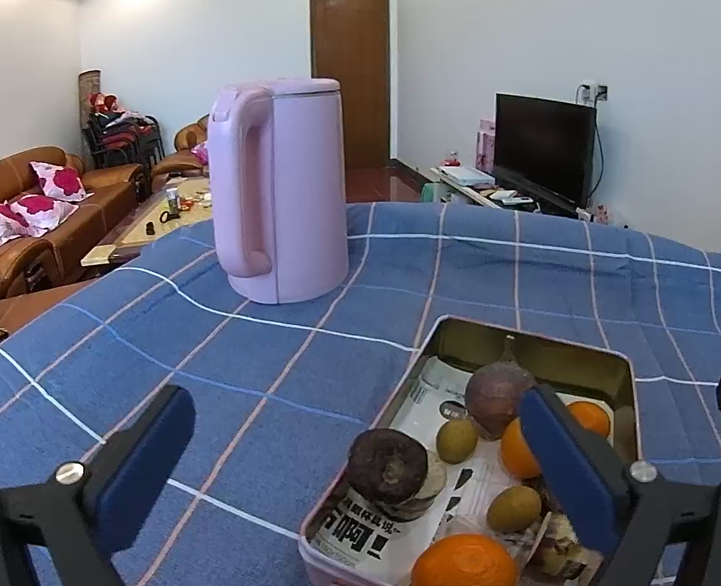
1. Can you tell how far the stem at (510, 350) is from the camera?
10.8 in
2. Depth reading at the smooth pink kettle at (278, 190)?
13.3 in
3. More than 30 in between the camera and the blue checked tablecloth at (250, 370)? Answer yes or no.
no
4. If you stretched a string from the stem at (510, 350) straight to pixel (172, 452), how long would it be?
9.7 in
